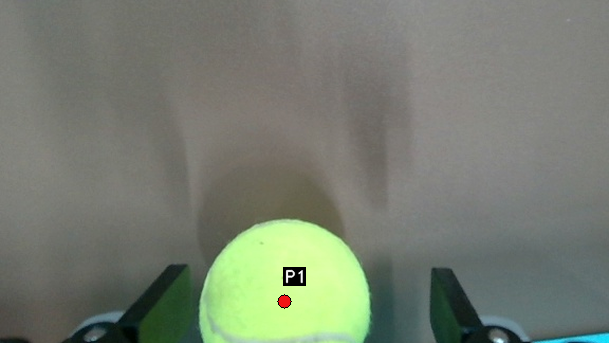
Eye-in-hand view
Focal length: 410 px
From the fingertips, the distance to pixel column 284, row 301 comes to 2.4 cm.
